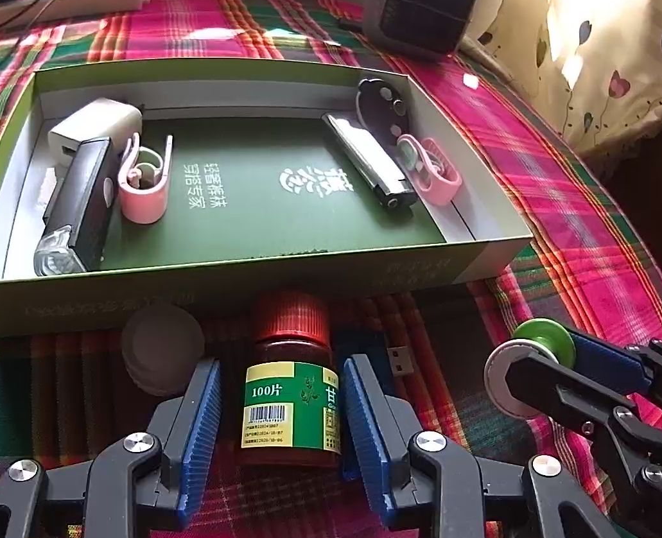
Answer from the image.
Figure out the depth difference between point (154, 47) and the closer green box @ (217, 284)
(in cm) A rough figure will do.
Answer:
About 13 cm
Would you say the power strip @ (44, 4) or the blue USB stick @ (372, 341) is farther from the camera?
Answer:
The power strip
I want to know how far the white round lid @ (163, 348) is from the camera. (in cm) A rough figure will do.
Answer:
About 11 cm
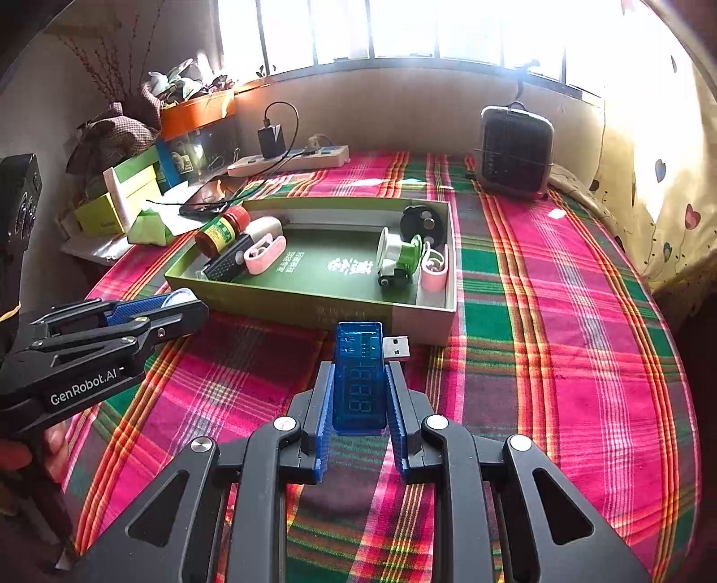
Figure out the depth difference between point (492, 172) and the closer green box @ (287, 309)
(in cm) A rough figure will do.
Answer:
About 15 cm
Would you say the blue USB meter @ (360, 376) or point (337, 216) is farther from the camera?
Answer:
Point (337, 216)
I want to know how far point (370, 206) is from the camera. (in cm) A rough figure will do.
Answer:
About 27 cm
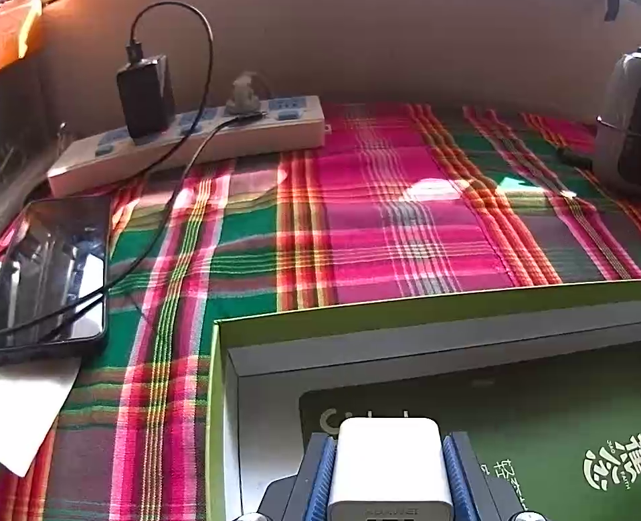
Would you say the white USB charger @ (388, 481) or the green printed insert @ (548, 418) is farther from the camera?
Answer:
The green printed insert
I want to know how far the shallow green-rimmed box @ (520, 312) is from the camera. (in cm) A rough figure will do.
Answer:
About 16 cm
